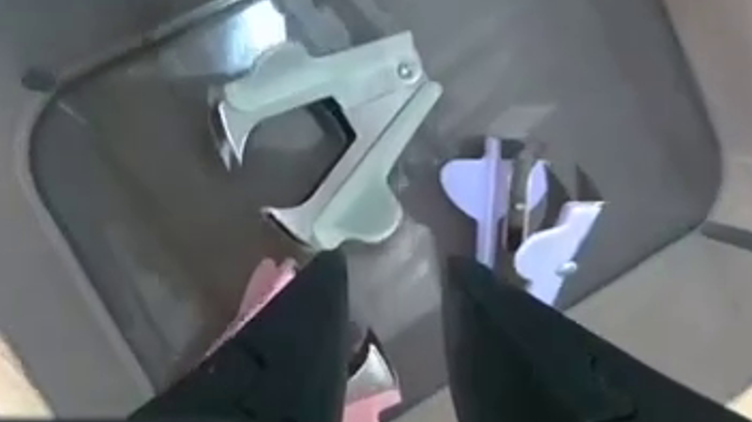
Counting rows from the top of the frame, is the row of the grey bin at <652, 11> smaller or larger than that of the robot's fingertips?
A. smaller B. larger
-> A.
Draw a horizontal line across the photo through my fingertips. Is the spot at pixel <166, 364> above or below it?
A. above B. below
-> B.
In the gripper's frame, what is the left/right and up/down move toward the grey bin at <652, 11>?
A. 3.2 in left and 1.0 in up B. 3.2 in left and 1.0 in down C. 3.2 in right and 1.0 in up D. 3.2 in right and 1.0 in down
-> C.
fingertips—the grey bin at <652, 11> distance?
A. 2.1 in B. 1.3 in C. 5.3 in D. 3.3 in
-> C.
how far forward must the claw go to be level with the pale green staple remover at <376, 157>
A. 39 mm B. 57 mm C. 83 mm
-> B.
